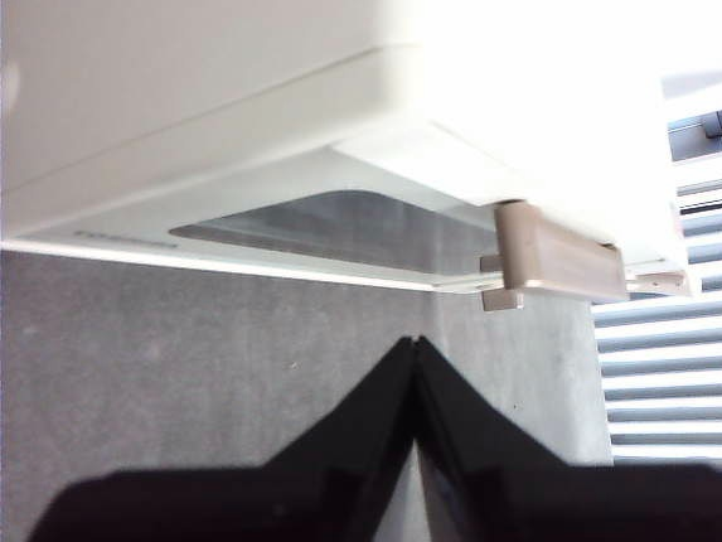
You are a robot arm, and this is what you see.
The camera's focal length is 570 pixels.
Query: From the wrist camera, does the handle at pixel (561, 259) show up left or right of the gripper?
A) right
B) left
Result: A) right
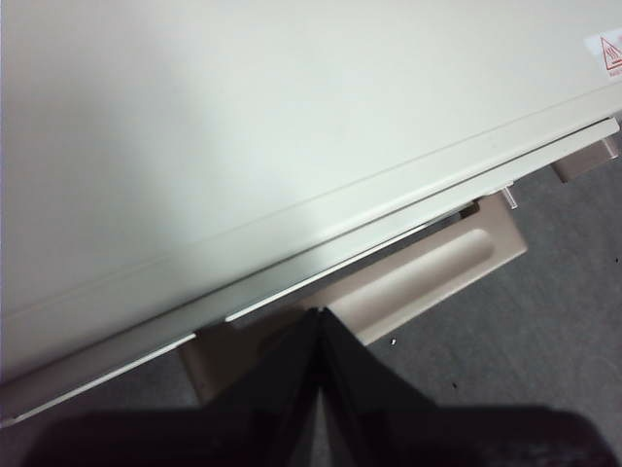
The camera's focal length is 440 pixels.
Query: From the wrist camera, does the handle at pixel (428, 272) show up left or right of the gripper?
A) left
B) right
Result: B) right
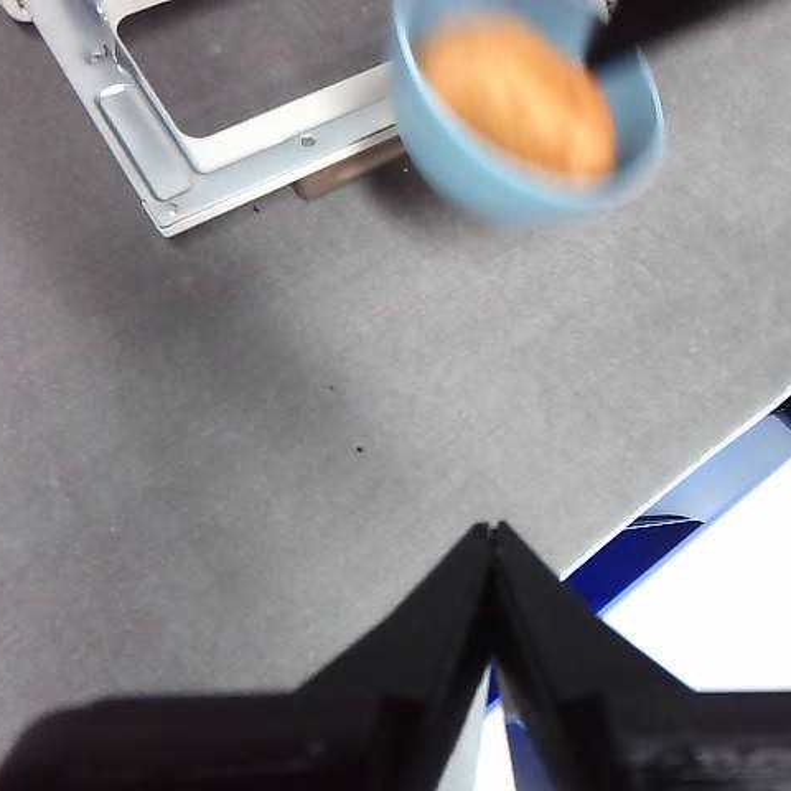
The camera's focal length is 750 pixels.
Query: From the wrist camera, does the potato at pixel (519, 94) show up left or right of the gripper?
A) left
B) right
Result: B) right
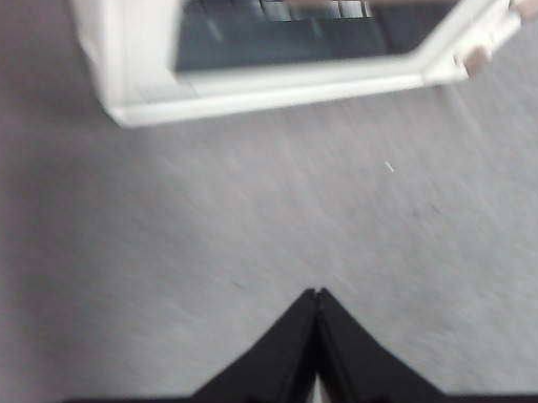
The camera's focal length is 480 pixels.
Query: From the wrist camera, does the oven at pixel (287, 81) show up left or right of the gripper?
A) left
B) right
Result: A) left
